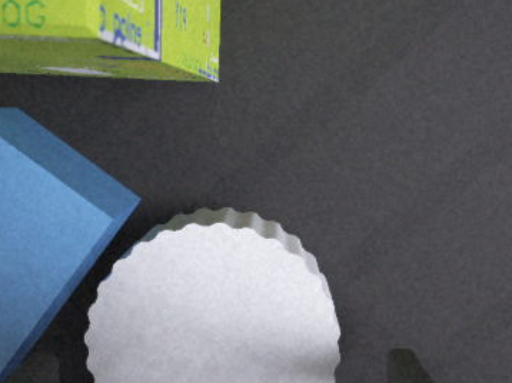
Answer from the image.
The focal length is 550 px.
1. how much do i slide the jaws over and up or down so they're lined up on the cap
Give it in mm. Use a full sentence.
The sideways and vertical offset from the gripper's axis to the cap is 2 mm left and 7 mm up.
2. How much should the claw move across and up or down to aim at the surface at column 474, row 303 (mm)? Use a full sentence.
Aligning the claw with the surface at column 474, row 303 in the tool frame takes 61 mm right and 9 mm up.
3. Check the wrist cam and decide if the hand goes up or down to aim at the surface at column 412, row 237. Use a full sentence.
Going by the hand-eye camera, the hand must shift toward the surface at column 412, row 237 up.
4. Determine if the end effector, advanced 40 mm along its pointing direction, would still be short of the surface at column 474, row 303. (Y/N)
N
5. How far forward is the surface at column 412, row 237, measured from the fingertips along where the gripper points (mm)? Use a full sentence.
Moving straight along its axis, the tool tip reaches the level of the surface at column 412, row 237 after 20 mm.
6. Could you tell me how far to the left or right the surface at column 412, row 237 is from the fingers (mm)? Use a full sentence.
Seen from the wrist camera, the surface at column 412, row 237 is offset from the fingertips by 45 mm right.
